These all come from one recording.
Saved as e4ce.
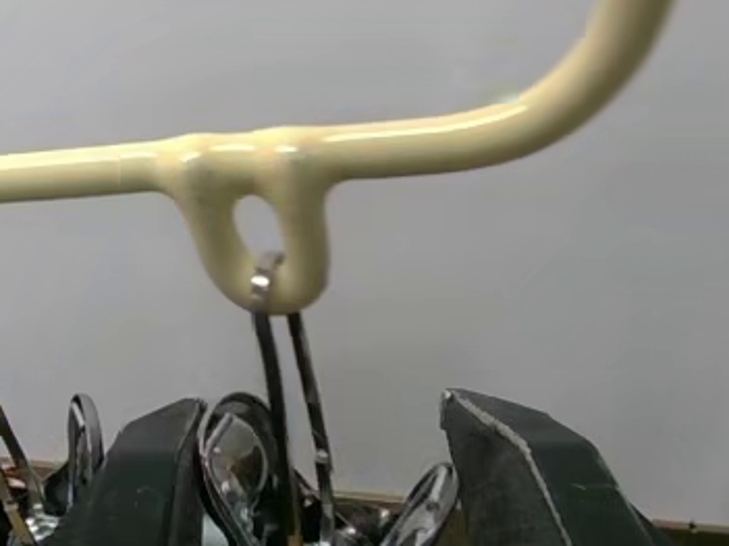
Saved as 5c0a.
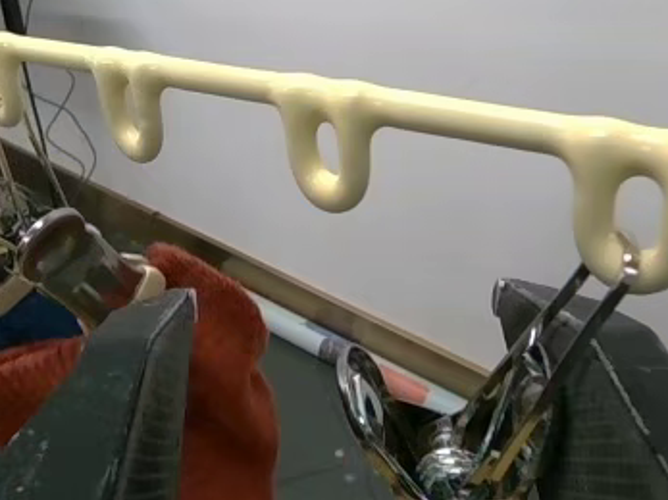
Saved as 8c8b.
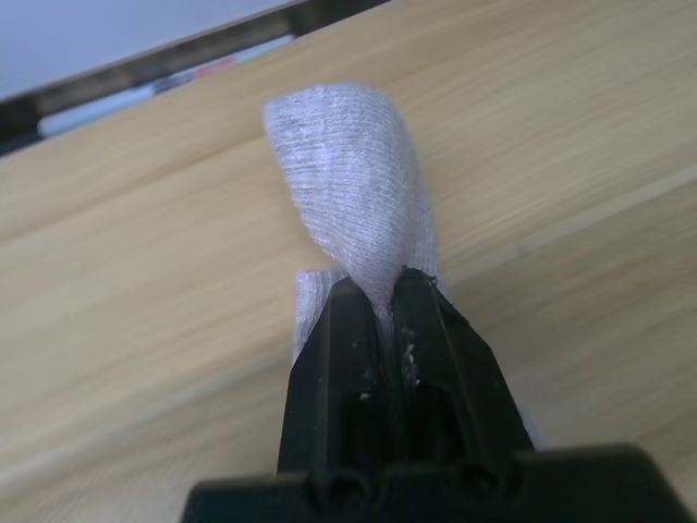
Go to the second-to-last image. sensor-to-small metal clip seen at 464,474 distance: 3 inches
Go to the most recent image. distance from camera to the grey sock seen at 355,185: 3 inches
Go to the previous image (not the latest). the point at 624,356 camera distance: 3 inches
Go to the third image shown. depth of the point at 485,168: 5 inches
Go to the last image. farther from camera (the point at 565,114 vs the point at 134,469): the point at 565,114
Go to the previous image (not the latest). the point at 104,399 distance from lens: 3 inches
